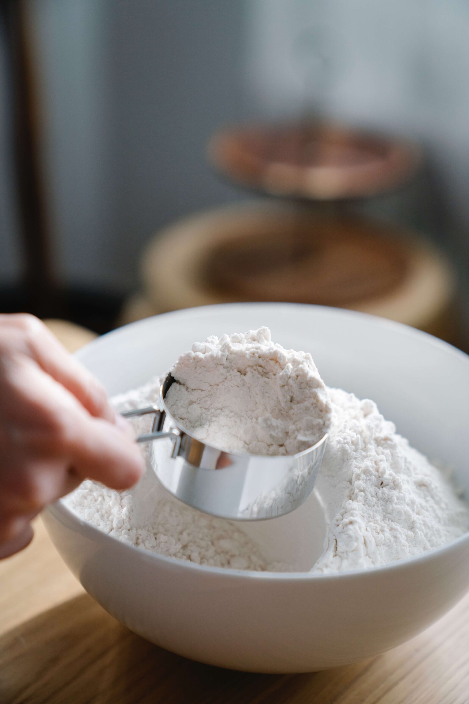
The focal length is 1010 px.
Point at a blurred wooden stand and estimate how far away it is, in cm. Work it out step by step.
Location: (302, 233)
Opposite edges: (159, 233), (446, 258)
Size in the image = sqrt((446 - 159)^2 + (258 - 233)^2) = 288 px
True size ≈ 33.3 cm
Depth = focal length * true size / size in the image = 1010 * 33.3 / 288 = 116.8 cm
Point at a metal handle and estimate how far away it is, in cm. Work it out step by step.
Location: (156, 427)
Opposite edges: (126, 410), (179, 447)
Size in the image = sqrt((179 - 126)^2 + (447 - 410)^2) = 65 px
True size ≈ 2.9 cm
Depth = focal length * true size / size in the image = 1010 * 2.9 / 65 = 45.1 cm
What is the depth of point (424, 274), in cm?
111.6
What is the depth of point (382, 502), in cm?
46.5
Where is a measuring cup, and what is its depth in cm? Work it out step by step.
Location: (225, 469)
Opposite edges: (122, 415), (307, 498)
Size in the image = sqrt((307 - 122)^2 + (498 - 415)^2) = 203 px
True size ≈ 8.9 cm
Depth = focal length * true size / size in the image = 1010 * 8.9 / 203 = 44.3 cm
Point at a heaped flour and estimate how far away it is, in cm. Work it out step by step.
Location: (249, 395)
Opposite edges: (172, 374), (330, 413)
Size in the image = sqrt((330 - 172)^2 + (413 - 374)^2) = 163 px
True size ≈ 7.5 cm
Depth = focal length * true size / size in the image = 1010 * 7.5 / 163 = 46.5 cm
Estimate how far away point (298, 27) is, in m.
1.41
